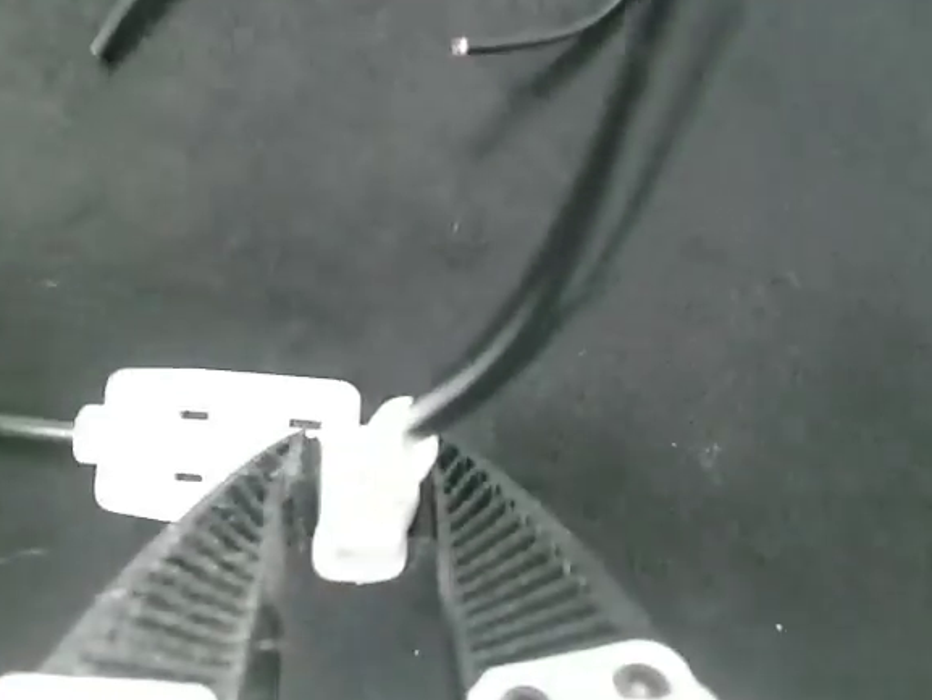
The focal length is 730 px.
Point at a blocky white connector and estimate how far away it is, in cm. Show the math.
Position in the image: (373, 469)
Endpoints: (321, 485), (419, 494)
Span in the image = sqrt((419 - 321)^2 + (494 - 485)^2) = 98 px
True span: about 1.6 cm
Distance from the camera = focal length * true span / span in the image = 730 * 1.6 / 98 = 11.9 cm
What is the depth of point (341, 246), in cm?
16.3
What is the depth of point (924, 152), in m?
0.169
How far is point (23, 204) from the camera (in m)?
0.161
